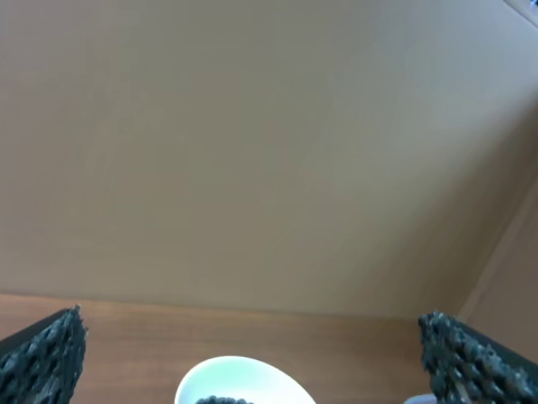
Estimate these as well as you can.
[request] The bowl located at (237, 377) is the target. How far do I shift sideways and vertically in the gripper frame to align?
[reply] left by 1.2 in, down by 12.2 in
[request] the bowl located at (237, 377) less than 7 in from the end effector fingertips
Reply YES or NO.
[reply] NO
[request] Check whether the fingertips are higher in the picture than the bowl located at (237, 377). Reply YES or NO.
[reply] YES
